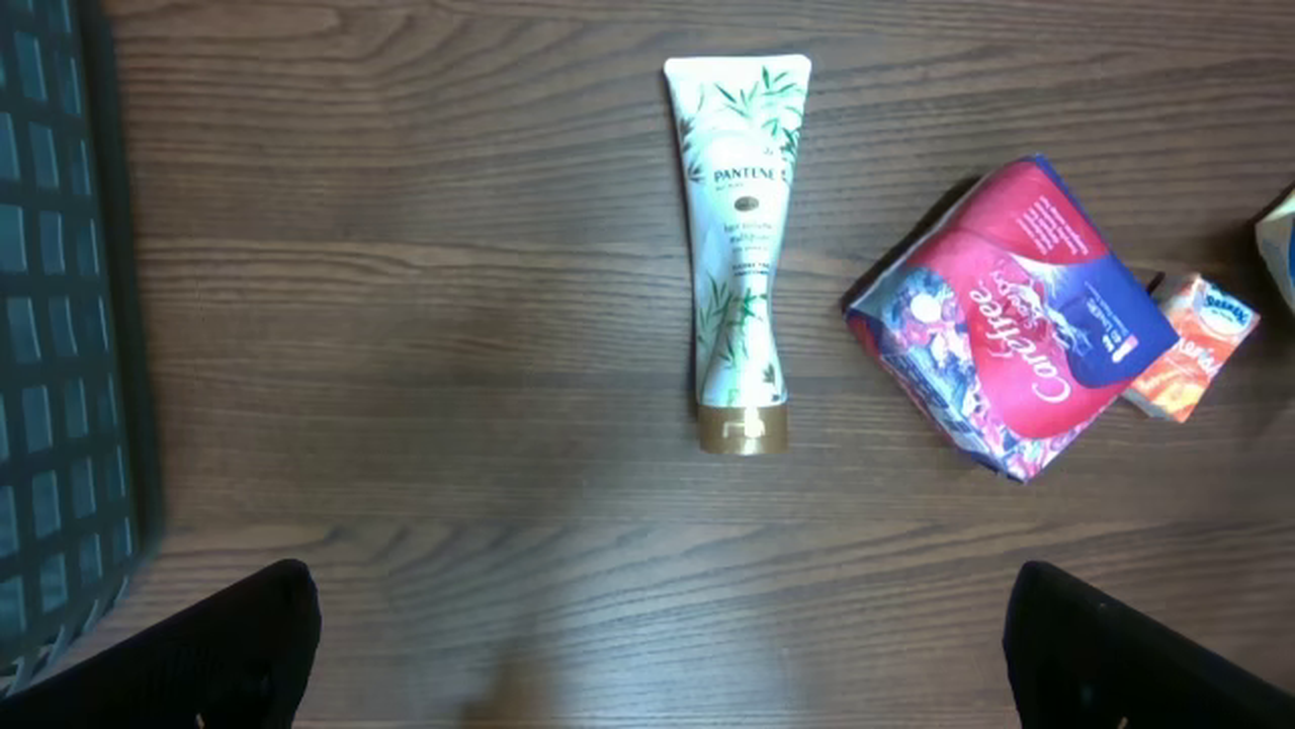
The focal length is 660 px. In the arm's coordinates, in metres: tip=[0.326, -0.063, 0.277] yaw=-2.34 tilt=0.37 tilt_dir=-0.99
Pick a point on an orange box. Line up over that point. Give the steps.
Orange box: at (1211, 320)
Where the gripper would land: (604, 380)
Error right in the image ≈ 0.339 m
Error up in the image ≈ 0.038 m
Image right, in the arm's axes = (cos(yaw), sin(yaw)) = (cos(-2.34), sin(-2.34)) = (-0.696, -0.718)
Image up, in the arm's axes = (-sin(yaw), cos(yaw)) = (0.718, -0.696)
Move = error right * image right + error up * image up = 0.339 * (-0.696, -0.718) + 0.038 * (0.718, -0.696) = (-0.209, -0.270) m
Goal = tip + move = (0.326, -0.063) + (-0.209, -0.270) = (0.117, -0.333) m
Length of the move = sqrt((-0.209)^2 + (-0.270)^2) = 0.341 m
Lined up already (within 0.02 m)? 0.341 >= 0.02, so no
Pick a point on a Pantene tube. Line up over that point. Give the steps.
Pantene tube: at (735, 94)
Where the gripper would land: (604, 380)
Error right in the image ≈ 0.067 m
Error up in the image ≈ 0.154 m
Image right, in the arm's axes = (cos(yaw), sin(yaw)) = (cos(-2.34), sin(-2.34)) = (-0.696, -0.718)
Image up, in the arm's axes = (-sin(yaw), cos(yaw)) = (0.718, -0.696)
Move = error right * image right + error up * image up = 0.067 * (-0.696, -0.718) + 0.154 * (0.718, -0.696) = (0.064, -0.155) m
Goal = tip + move = (0.326, -0.063) + (0.064, -0.155) = (0.390, -0.218) m
Length of the move = sqrt(0.064^2 + (-0.155)^2) = 0.168 m
Lined up already (within 0.02 m)? 0.168 >= 0.02, so no
